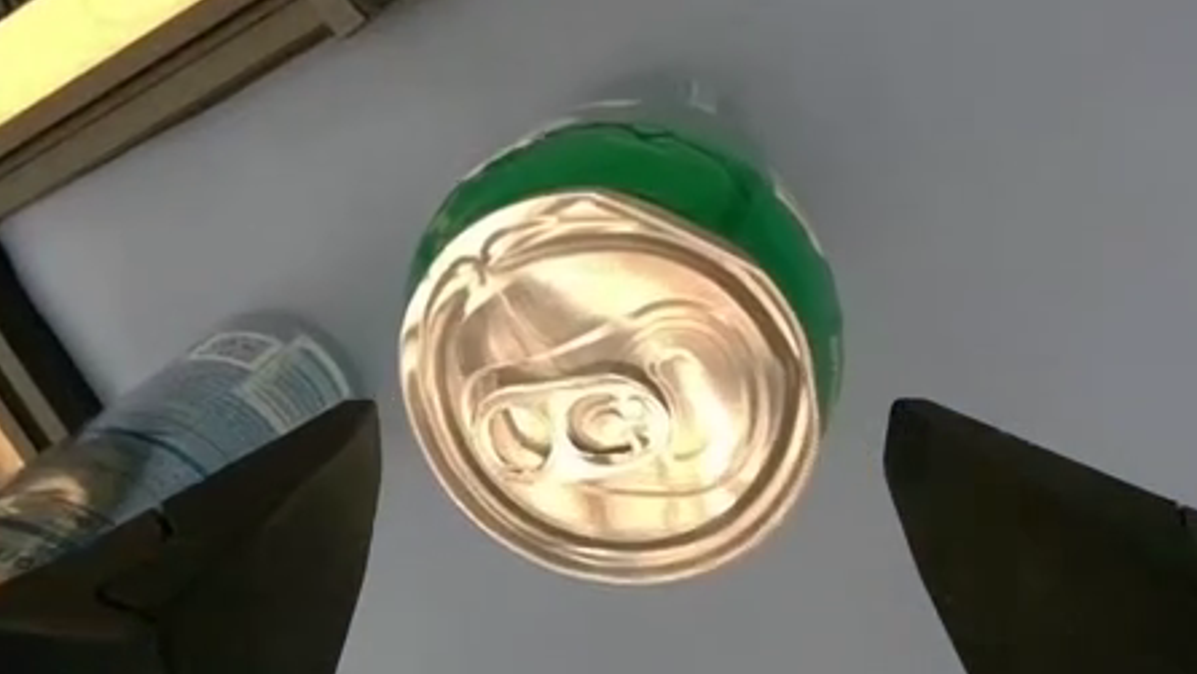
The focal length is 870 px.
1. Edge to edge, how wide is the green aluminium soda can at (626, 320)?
5.9 cm.
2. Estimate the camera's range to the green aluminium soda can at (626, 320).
10.3 cm.
